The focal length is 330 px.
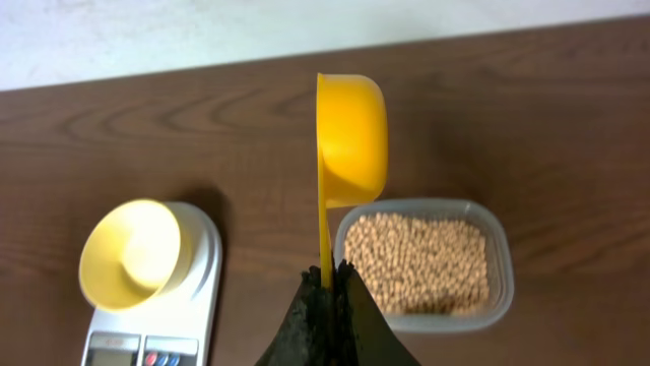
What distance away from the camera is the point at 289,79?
0.524 metres

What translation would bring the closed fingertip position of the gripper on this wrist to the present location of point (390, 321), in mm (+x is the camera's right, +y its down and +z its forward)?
(62, 91, 200)

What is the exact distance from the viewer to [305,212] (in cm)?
42.8

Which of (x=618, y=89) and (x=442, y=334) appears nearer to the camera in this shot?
(x=442, y=334)

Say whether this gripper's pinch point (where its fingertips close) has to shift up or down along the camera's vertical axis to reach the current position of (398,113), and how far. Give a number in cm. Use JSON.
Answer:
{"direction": "up", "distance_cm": 13.1}

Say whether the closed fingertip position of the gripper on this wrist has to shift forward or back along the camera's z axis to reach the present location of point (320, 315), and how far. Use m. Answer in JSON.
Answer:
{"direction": "back", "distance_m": 0.020}

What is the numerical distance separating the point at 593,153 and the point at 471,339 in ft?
0.893

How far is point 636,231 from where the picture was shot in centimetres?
35.5

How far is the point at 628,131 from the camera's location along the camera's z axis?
15.88 inches

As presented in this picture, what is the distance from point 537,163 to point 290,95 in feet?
1.150

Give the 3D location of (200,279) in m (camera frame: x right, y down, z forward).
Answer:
(-0.140, 0.113, 0.379)

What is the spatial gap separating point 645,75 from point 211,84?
622 mm

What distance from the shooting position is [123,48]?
1.744 ft

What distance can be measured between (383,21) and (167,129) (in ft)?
1.231

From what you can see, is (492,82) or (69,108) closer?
(492,82)

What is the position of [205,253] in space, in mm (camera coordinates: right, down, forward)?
(-137, 86, 389)

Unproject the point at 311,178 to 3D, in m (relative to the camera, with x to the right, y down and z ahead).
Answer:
(-0.014, -0.004, 0.447)

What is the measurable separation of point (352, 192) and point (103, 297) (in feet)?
1.170

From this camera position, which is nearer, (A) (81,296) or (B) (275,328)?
(B) (275,328)

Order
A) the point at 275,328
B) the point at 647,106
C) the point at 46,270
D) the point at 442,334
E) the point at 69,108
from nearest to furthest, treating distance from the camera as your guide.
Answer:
the point at 442,334, the point at 275,328, the point at 647,106, the point at 46,270, the point at 69,108

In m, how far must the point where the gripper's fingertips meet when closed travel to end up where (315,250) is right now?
0.315

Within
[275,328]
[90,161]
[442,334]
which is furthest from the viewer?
[90,161]

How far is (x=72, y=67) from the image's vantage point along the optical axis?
57.2 cm

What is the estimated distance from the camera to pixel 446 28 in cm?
50.0

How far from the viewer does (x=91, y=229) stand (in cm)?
47.6

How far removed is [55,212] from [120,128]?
0.161 m

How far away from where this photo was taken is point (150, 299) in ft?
1.087
